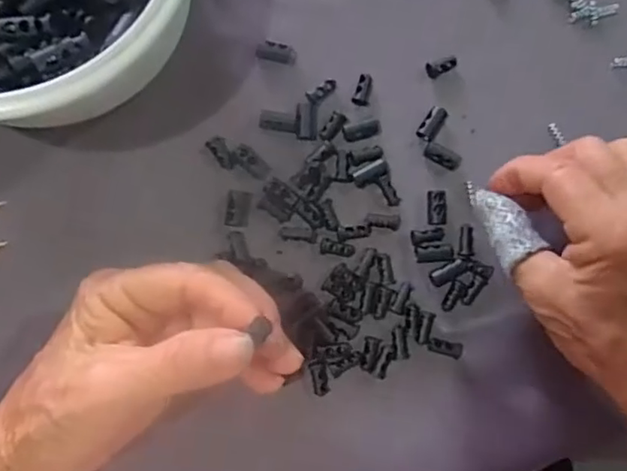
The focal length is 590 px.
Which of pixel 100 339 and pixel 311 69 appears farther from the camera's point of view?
pixel 311 69

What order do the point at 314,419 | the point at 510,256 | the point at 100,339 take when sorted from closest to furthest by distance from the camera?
the point at 100,339 < the point at 510,256 < the point at 314,419

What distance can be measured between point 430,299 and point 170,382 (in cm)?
14.6

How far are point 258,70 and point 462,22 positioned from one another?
114 mm

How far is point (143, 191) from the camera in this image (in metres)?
0.30

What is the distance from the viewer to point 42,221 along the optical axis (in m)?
0.30

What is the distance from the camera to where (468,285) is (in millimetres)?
308

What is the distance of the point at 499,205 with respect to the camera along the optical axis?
0.28 metres

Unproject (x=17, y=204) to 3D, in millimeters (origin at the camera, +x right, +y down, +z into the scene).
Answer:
(-146, -16, 300)

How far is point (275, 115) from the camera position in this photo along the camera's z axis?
305 mm

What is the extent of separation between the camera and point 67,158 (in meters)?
0.30

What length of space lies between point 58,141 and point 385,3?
0.18 metres

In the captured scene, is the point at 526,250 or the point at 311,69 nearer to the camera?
the point at 526,250

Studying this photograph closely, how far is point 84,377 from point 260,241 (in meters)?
0.11

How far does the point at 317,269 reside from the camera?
12.03 inches

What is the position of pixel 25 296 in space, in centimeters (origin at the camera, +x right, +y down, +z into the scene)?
(-14.1, 3.0, 29.8)

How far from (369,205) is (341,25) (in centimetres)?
9.8

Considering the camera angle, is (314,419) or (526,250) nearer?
(526,250)

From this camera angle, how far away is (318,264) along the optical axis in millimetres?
306

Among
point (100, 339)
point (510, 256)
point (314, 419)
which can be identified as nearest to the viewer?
point (100, 339)

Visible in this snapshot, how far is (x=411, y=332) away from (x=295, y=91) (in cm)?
14.0

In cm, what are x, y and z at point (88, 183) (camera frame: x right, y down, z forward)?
(-11.3, -2.6, 30.4)

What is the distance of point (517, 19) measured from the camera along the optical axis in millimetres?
318
